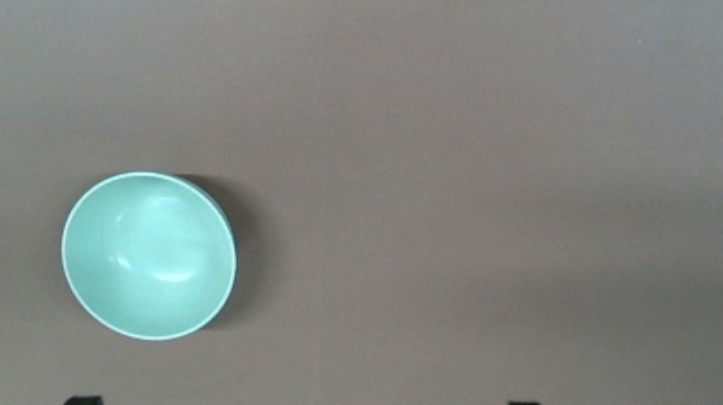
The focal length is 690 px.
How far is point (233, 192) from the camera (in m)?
0.57
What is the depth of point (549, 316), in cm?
57.2
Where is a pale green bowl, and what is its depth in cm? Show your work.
Location: (149, 256)
Endpoints: (149, 173), (149, 338)
Apparent span = 338 - 173 = 165 px
True span ~ 13.2 cm
Distance from the camera = focal length * true span / apparent span = 690 * 13.2 / 165 = 55.2 cm
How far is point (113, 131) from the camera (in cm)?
56.1
